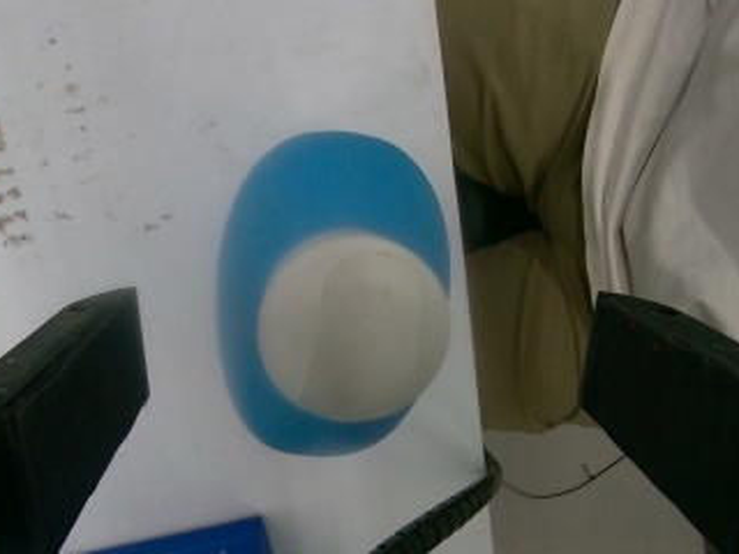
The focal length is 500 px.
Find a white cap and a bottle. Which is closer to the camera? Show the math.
White cap: at (354, 322), depth ≈ 7.5 cm
Bottle: at (331, 183), depth ≈ 10.1 cm
Depths: 7.5 < 10.1
Closer: white cap
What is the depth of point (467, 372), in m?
0.296
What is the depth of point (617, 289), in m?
0.365
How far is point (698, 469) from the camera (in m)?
0.071
